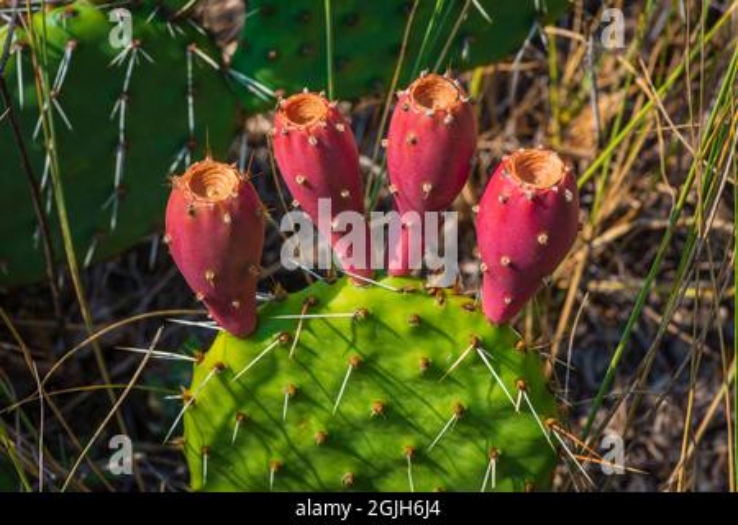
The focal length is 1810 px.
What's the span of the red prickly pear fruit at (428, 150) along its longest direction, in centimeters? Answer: 5.6
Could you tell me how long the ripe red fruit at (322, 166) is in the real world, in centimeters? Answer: 5.5
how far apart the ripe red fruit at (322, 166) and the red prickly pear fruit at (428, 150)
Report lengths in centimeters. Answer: 3.1
